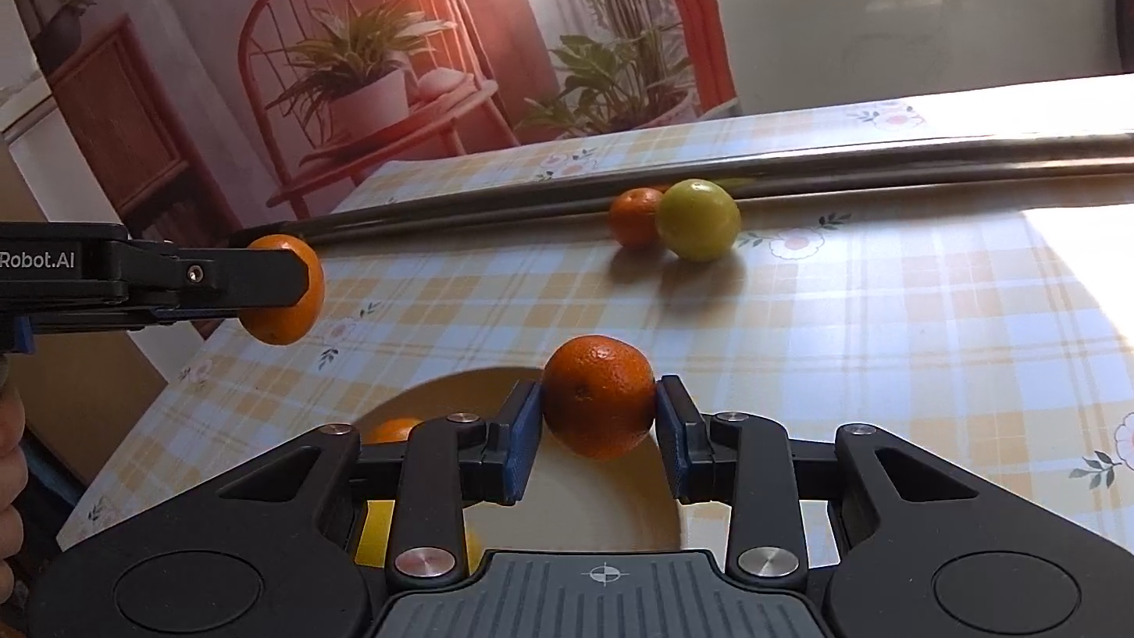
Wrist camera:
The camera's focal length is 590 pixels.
**Question:** To pick up the round yellow-green fruit at (696, 218), how wide is it across? Use cm.
**Answer:** 4.7cm.

**Question:** the small orange at (596, 383) vs the round yellow-green fruit at (696, 218), which is further away
**Answer:** The round yellow-green fruit.

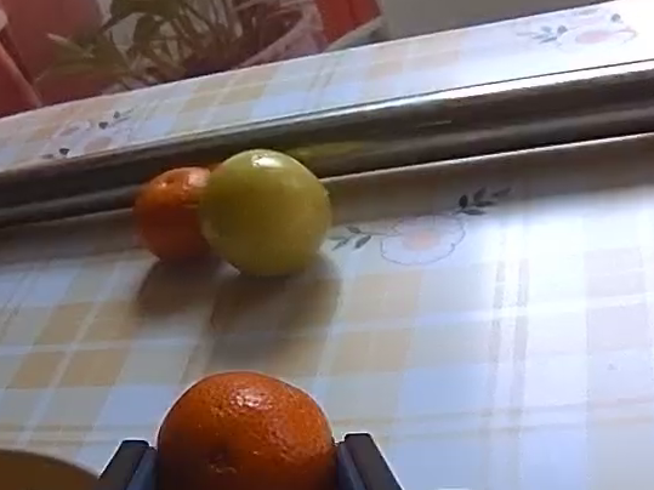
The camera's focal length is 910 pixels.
**Question:** To pick up the green lemon, how wide is it across? Use cm.
**Answer:** 4.7cm.

**Question:** the green lemon vs the mandarin at (243, 446), which is further away
**Answer:** The green lemon.

